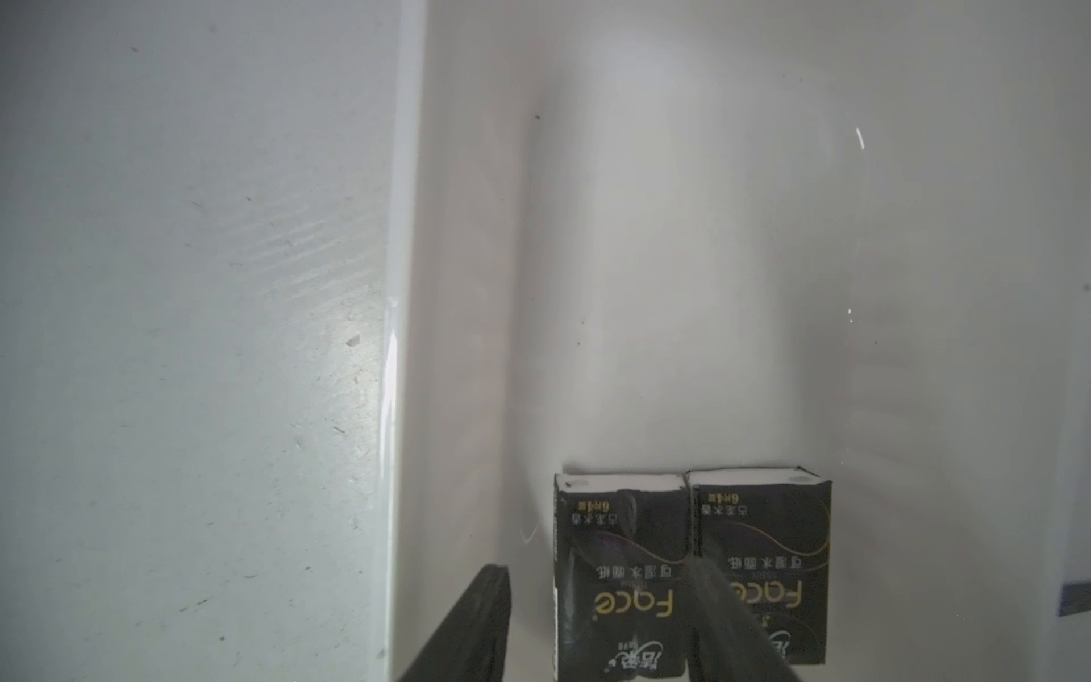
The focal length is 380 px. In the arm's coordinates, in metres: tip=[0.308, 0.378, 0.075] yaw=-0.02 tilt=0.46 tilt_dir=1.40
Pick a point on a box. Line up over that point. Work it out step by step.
Box: at (759, 510)
Where the gripper would land: (567, 509)
Gap right in the image ≈ 0.067 m
Gap up in the image ≈ -0.001 m
Image right, in the arm's axes = (cos(yaw), sin(yaw)) = (cos(-0.02), sin(-0.02)) = (1.000, -0.020)
Image up, in the arm's axes = (-sin(yaw), cos(yaw)) = (0.020, 1.000)
Move = gap right · image right + gap up · image up = 0.067 · (1.000, -0.020) + (-0.001) · (0.020, 1.000) = (0.067, -0.002) m
Target = tip + move = (0.308, 0.378) + (0.067, -0.002) = (0.375, 0.376) m
Length of the move = √(0.067² + (-0.002)²) = 0.067 m
Lined up before the move (within 0.02 m)? 0.067 ≥ 0.02, so no
